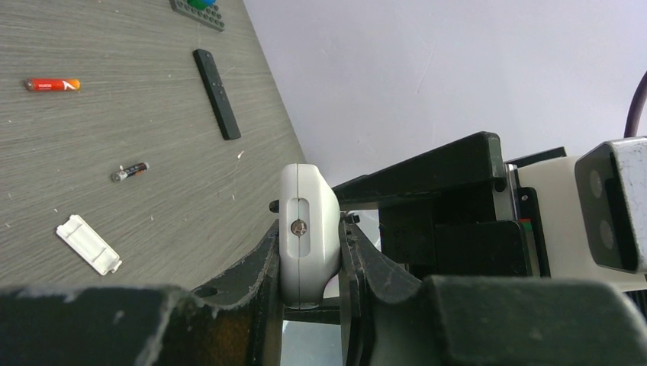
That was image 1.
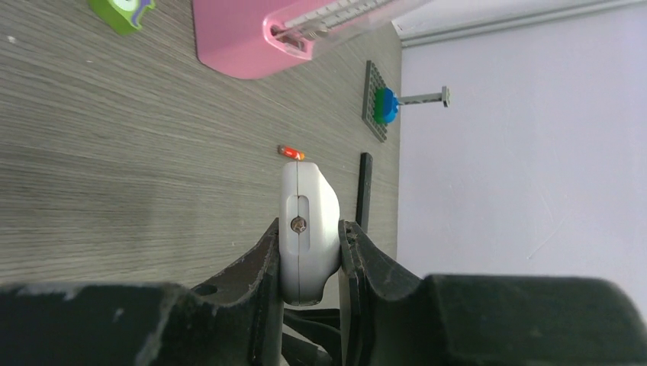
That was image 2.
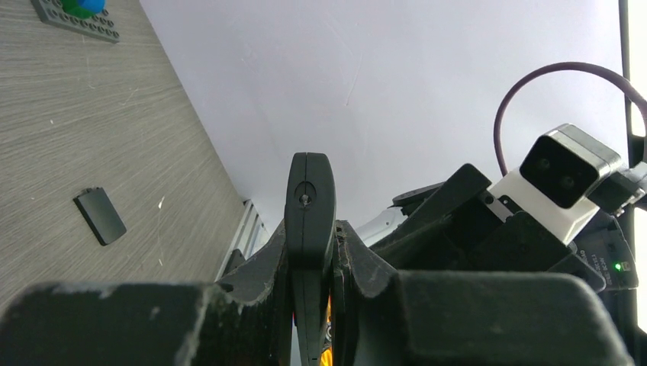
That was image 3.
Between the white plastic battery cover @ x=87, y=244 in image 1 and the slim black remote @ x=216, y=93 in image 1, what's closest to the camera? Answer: the white plastic battery cover
